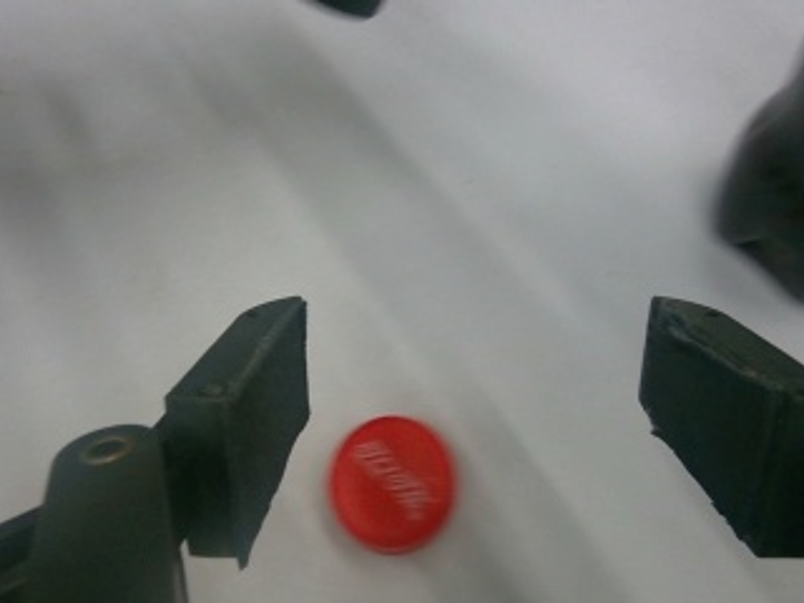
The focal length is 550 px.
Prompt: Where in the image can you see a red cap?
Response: x=393, y=483

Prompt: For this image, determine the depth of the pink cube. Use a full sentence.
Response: I don't see any pink cube in this image.

